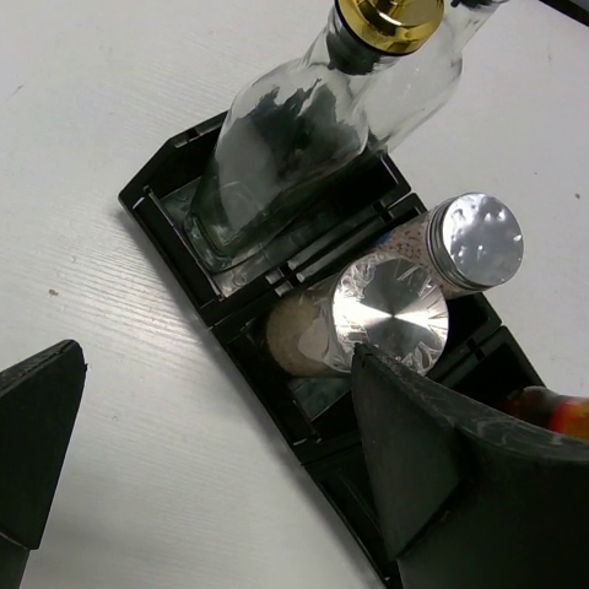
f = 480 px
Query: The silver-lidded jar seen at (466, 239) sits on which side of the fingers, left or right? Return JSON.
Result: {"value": "right"}
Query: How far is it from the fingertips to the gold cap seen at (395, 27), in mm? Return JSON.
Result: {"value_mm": 115}
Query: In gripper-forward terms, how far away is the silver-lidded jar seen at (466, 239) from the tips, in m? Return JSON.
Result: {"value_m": 0.118}
